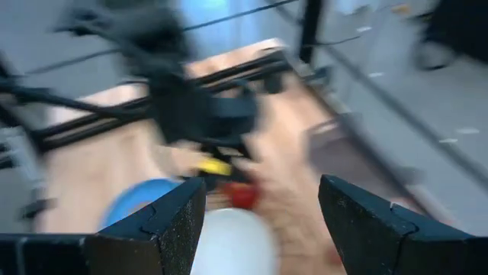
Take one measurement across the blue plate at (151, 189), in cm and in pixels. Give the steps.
Physical span ≈ 14.2 cm
Edges: (105, 215), (168, 179)
Span in the image = √((168 − 105)² + (215 − 179)²) = 73 px
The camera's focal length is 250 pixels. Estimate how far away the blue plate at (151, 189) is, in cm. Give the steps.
Depth = focal length × physical span / span in the image = 250 × 14.2 / 73 = 48.6 cm
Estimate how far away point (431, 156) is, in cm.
155.2
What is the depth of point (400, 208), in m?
0.073
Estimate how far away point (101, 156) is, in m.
0.629
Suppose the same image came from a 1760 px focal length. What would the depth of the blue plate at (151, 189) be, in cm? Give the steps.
Depth = focal length × physical span / span in the image = 1760 × 14.2 / 73 = 342.4 cm
